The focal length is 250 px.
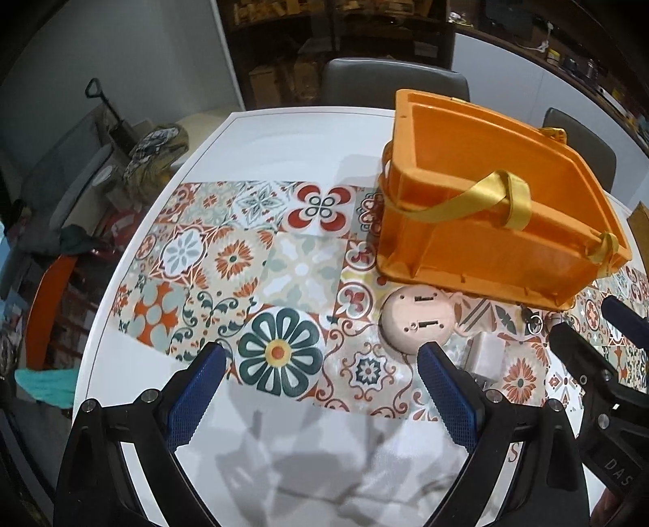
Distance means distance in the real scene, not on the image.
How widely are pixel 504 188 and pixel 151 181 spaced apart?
122.8cm

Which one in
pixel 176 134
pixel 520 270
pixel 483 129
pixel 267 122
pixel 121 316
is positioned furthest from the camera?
pixel 176 134

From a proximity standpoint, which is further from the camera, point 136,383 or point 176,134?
point 176,134

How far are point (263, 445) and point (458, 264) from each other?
269mm

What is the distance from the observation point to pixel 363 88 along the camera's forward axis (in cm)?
47.3

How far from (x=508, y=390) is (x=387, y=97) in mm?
630

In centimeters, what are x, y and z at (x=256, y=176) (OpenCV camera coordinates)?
(-10.9, -16.5, 38.4)

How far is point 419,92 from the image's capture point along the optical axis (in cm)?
22.6

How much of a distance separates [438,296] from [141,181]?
48.76 inches

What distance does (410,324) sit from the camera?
0.691ft

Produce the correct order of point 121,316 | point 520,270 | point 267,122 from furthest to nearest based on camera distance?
point 267,122 → point 121,316 → point 520,270

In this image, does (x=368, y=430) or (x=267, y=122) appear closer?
(x=368, y=430)

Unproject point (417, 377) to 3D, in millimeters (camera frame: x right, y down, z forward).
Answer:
(95, 100, 219)

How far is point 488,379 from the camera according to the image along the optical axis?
18.8cm

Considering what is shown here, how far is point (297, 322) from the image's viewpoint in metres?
0.26

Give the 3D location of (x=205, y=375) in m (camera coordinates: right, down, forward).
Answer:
(-0.047, 0.040, 0.087)

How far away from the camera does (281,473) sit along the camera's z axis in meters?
0.18

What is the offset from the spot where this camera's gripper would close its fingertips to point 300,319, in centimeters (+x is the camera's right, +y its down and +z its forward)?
(-2.2, 1.1, 12.9)

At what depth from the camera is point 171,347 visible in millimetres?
254

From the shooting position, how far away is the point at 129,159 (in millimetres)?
971

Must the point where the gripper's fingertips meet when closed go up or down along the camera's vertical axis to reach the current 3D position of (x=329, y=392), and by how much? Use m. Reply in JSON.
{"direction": "down", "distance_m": 0.077}

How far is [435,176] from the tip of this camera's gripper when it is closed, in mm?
126

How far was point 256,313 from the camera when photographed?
26.7 cm

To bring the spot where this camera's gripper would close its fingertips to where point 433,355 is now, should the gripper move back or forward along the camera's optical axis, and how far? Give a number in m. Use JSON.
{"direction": "back", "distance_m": 0.035}

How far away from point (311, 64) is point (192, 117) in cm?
86.8

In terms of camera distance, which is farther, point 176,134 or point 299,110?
point 176,134

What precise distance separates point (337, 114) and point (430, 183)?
1.479 feet
